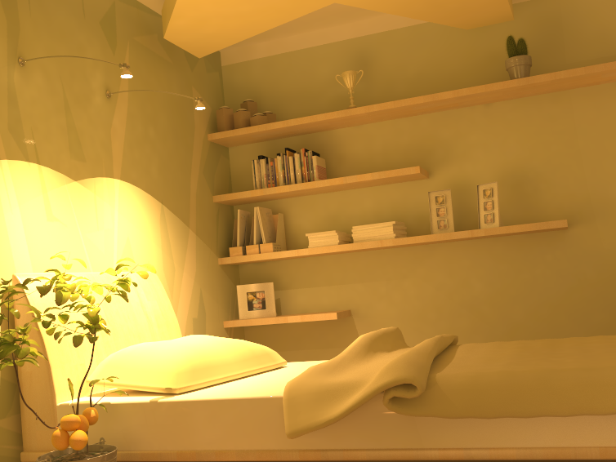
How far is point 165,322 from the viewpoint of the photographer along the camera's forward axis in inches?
141

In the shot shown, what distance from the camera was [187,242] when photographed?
167 inches

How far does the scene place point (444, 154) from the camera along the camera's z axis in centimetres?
443

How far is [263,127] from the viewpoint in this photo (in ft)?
14.8

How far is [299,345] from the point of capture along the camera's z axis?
4691mm

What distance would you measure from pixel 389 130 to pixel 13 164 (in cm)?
238

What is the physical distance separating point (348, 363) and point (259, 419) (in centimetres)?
43

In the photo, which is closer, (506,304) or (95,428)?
(95,428)

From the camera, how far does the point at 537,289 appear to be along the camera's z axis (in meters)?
4.22

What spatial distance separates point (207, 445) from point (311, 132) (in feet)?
8.68

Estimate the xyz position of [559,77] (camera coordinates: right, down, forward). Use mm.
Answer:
(1353, -825, 3948)

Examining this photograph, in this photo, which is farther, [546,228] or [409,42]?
[409,42]

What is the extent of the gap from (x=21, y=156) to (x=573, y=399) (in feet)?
7.51

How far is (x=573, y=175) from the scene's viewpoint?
4.19 m

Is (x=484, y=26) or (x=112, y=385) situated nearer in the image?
(x=112, y=385)

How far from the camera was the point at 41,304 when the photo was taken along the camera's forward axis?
9.23 feet

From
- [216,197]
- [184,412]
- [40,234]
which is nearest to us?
[184,412]

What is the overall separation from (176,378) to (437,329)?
7.08 ft

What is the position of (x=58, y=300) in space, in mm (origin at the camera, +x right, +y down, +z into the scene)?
(-845, 237, 2435)

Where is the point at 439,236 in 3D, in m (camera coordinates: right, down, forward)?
(0.74, 0.03, 4.12)

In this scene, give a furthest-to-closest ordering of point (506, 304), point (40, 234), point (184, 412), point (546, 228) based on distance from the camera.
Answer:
point (506, 304), point (546, 228), point (40, 234), point (184, 412)

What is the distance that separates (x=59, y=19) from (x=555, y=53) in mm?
2735

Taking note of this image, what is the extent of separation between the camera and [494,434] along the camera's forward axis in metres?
2.16
